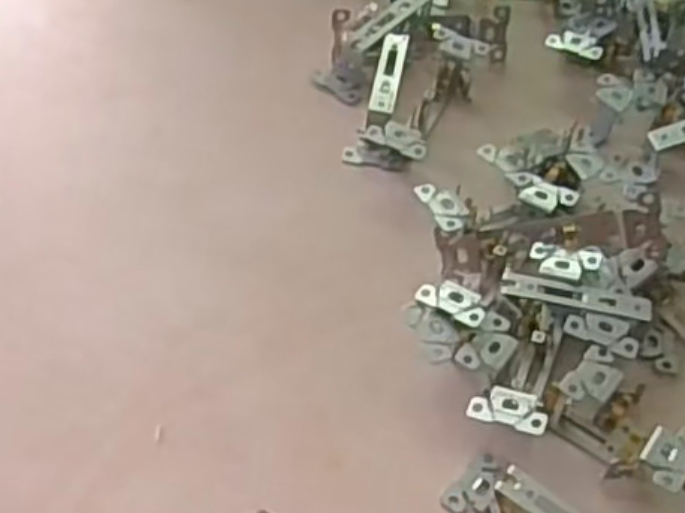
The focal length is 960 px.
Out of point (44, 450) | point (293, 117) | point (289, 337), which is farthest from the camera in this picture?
point (293, 117)

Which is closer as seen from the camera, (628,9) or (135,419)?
(135,419)

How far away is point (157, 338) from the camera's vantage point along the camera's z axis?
1.481 ft

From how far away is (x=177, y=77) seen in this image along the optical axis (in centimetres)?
57.1

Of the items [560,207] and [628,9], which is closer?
[560,207]

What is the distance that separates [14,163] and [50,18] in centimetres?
12.6

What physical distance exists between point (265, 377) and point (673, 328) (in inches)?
7.81

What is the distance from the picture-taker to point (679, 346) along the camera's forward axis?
462 millimetres

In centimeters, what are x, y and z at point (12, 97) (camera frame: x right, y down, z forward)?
(-18.8, -9.0, 54.9)

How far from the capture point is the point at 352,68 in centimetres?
56.0

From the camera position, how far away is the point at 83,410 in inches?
16.68

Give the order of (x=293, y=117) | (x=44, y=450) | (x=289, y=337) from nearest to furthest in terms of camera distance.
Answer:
1. (x=44, y=450)
2. (x=289, y=337)
3. (x=293, y=117)

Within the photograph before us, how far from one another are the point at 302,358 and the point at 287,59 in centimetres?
21.5

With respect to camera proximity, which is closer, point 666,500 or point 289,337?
point 666,500

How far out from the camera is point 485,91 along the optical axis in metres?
0.574

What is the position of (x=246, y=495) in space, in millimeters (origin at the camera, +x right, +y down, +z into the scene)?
(-41, 101, 405)

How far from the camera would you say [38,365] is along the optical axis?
43.9 cm

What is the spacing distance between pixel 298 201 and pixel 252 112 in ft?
0.253

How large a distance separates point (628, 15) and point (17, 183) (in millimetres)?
371

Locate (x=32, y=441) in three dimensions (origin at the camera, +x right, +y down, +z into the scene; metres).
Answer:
(-0.134, 0.080, 0.412)

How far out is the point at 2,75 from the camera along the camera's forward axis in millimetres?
561

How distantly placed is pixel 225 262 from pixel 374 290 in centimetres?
7.6

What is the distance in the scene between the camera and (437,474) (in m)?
0.414
